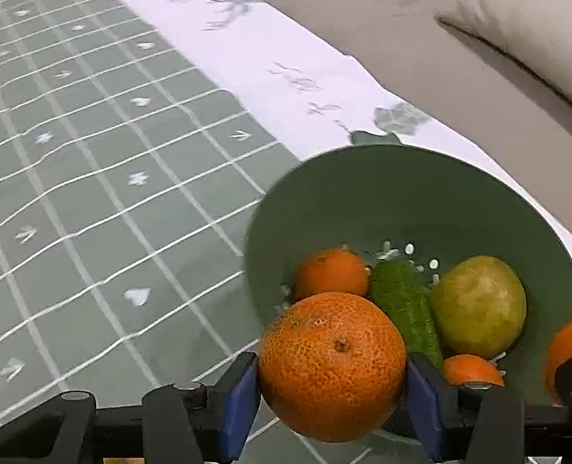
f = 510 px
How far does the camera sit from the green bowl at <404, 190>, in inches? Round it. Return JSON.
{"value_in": 13}
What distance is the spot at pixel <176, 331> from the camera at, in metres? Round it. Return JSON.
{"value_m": 0.31}
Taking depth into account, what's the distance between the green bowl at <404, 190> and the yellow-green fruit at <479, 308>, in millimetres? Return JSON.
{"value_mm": 99}
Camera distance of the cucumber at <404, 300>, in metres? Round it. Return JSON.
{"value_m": 0.28}
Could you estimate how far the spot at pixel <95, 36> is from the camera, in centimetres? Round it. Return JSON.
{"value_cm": 53}
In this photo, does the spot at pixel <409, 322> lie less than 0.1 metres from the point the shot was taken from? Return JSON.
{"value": false}
